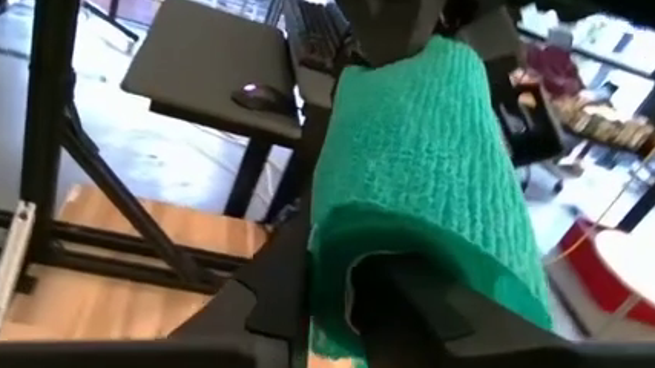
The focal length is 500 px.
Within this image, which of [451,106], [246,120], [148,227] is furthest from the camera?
[246,120]

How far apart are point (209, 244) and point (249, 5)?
2588 millimetres

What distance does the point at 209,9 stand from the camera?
4.139ft

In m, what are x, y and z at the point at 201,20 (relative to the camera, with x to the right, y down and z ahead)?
(-0.317, -0.411, 1.199)

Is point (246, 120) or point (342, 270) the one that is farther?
point (246, 120)

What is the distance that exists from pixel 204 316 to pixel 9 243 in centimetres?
64.4

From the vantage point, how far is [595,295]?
2.631 m

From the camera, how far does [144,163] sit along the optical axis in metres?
2.161

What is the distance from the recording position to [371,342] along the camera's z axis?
0.298 ft

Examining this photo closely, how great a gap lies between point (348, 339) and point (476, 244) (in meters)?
0.031

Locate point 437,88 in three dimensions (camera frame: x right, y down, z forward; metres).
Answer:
(0.027, -0.024, 0.123)

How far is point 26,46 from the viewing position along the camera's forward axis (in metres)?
2.459

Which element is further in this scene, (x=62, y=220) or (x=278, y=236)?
(x=62, y=220)

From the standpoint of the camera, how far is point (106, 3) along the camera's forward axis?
2929 mm

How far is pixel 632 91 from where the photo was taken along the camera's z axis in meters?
3.593

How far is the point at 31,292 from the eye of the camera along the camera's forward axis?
0.622 m

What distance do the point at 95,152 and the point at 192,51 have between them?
1.669 feet

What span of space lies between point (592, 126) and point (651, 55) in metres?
1.740

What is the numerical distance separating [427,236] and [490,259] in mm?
11

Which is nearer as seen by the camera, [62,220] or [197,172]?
[62,220]

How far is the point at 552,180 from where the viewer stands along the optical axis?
3.649m

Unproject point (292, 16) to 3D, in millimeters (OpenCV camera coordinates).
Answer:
(-92, -433, 1246)

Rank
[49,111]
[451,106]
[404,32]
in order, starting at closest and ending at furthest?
[451,106]
[404,32]
[49,111]
